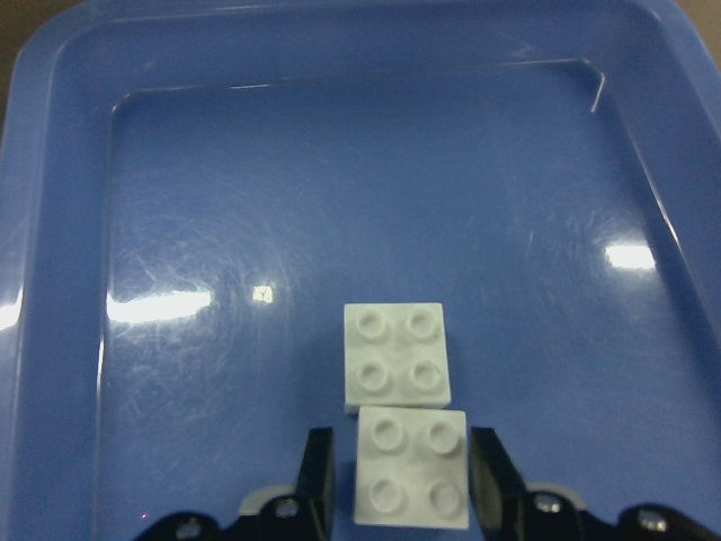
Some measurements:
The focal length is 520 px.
To bring the fingertips to the tray at (x=281, y=203), the gripper must move 2 inches to the left, 3 inches up and 2 inches forward.
